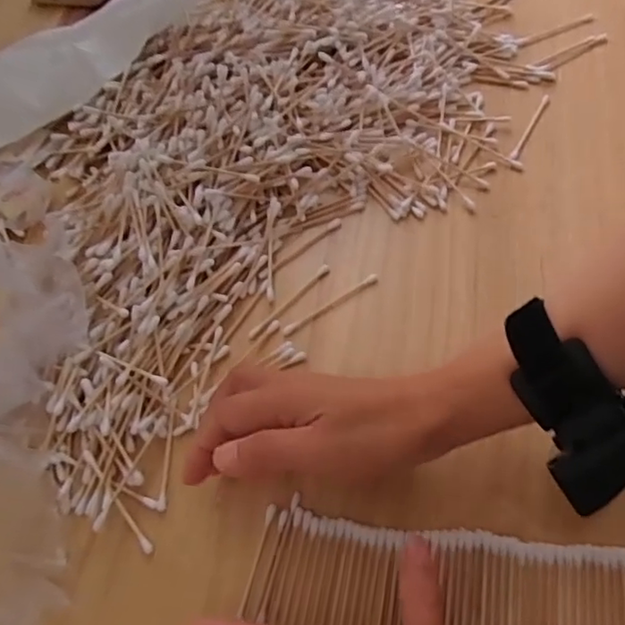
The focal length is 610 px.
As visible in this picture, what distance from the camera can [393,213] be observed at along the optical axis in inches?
16.93

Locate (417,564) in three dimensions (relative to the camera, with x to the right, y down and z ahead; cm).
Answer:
(5.0, 11.8, 27.4)

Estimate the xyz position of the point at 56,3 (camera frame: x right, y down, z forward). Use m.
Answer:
(-0.239, -0.295, 0.633)

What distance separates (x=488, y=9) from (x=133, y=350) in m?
0.409

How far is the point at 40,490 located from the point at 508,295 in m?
0.298

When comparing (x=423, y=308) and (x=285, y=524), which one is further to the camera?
(x=423, y=308)

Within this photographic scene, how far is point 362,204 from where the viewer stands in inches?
17.30

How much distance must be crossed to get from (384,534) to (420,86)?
1.096ft

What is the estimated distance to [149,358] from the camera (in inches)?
15.32

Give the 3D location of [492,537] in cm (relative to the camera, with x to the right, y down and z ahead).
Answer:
(9.5, 11.8, 30.3)

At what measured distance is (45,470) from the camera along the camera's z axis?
36.6 centimetres

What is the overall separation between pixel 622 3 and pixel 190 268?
43.8cm

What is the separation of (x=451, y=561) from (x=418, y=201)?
0.243 meters

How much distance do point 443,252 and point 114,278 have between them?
0.706 ft

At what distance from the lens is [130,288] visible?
0.408 m

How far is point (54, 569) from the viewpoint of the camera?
342mm

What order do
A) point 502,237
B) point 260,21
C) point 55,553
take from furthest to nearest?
point 260,21, point 502,237, point 55,553

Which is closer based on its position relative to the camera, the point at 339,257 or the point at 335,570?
the point at 335,570

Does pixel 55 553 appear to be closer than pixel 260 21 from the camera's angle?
Yes

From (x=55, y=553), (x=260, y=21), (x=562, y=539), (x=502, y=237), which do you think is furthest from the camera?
(x=260, y=21)

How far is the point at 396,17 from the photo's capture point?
505mm

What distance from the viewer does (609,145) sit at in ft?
1.404

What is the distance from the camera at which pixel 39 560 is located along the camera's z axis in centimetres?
34.7
